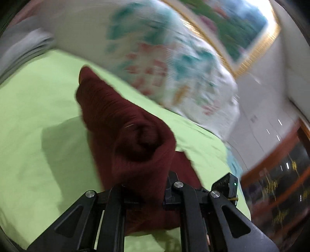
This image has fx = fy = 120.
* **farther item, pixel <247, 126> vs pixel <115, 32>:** Pixel <247, 126>.
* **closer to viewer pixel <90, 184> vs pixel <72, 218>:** Pixel <72, 218>.
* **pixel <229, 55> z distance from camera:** 52.3 cm.
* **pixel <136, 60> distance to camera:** 36.3 cm.
